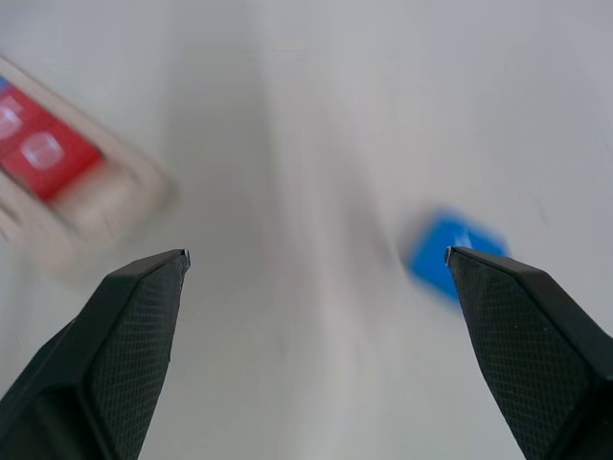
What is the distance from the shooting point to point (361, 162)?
0.606 ft

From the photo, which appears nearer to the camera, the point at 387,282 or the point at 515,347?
the point at 515,347

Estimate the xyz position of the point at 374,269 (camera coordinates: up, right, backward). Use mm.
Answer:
(-17, 32, -163)

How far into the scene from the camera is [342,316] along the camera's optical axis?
154mm

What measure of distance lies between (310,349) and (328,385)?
1.5 cm

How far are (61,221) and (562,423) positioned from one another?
0.184 meters

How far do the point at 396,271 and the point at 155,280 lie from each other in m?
0.108

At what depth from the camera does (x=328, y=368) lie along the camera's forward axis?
14.4 cm

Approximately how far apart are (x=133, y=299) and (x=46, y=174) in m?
0.129

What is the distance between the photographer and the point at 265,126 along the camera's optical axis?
0.192 m

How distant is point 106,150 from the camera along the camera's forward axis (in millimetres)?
181

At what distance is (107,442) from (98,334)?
0.018 m

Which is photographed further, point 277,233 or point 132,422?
point 277,233

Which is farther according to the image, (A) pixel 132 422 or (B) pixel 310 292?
(B) pixel 310 292

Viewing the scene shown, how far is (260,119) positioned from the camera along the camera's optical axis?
0.635ft

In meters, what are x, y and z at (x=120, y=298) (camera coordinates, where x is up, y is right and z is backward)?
(-0.012, -0.032, -0.068)

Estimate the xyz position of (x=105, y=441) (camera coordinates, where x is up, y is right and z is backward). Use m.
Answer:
(-0.034, -0.031, -0.060)

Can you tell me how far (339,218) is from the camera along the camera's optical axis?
173 millimetres

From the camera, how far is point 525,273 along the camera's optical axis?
0.244 ft

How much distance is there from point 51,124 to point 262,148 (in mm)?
100

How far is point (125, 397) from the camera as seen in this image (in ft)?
0.216
